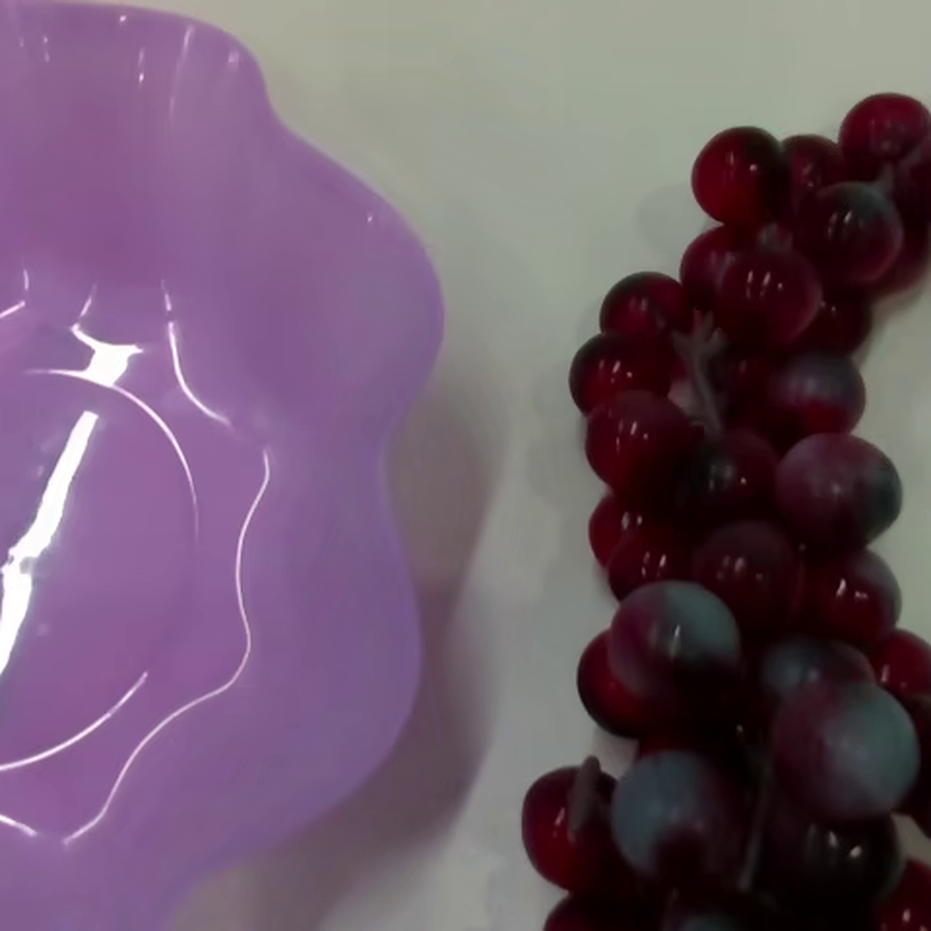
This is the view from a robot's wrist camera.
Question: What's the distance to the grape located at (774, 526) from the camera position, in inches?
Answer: 7.5 in

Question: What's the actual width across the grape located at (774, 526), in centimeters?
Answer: 1.6 cm

